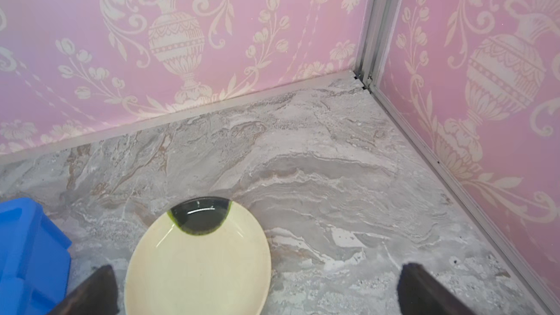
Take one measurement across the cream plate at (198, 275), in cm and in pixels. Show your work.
Physical span ≈ 15.0 cm
Opposite edges: (131, 258), (264, 303)
Span in the image = √((264 - 131)² + (303 - 258)²) = 140 px
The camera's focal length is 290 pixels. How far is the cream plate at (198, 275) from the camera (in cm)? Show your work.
Distance = focal length · physical span / span in the image = 290 · 15.0 / 140 = 31.1 cm
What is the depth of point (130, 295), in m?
0.293
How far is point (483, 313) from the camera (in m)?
0.265
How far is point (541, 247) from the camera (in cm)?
31.3
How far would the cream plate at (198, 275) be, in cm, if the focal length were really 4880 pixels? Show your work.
Distance = focal length · physical span / span in the image = 4880 · 15.0 / 140 = 522.9 cm
